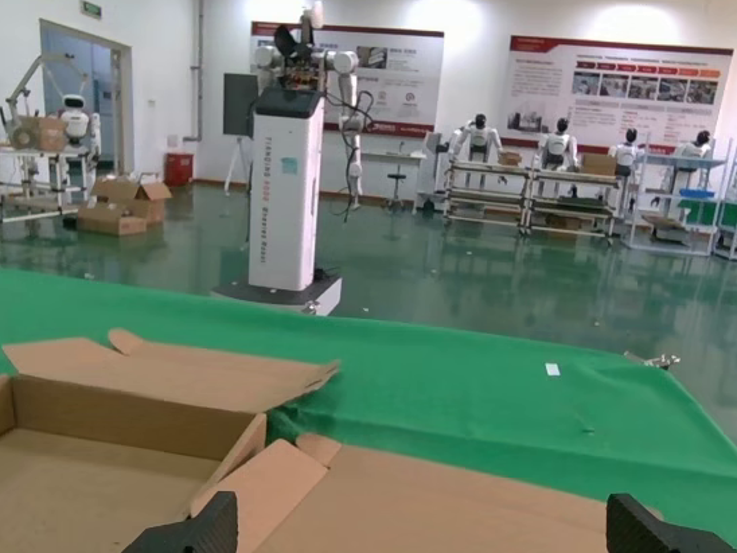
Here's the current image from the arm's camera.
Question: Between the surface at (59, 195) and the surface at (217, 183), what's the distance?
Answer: About 7.9 ft, straight-line.

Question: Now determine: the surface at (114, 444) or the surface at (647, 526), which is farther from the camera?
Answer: The surface at (114, 444) is further.

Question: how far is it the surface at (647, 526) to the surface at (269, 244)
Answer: Around 8.5 ft.

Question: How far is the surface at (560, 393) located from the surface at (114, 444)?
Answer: It comes to 1.6 ft.

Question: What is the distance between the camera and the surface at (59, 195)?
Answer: Depth: 16.4 ft.

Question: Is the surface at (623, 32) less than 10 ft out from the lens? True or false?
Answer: False.

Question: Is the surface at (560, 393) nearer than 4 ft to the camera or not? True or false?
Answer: True.

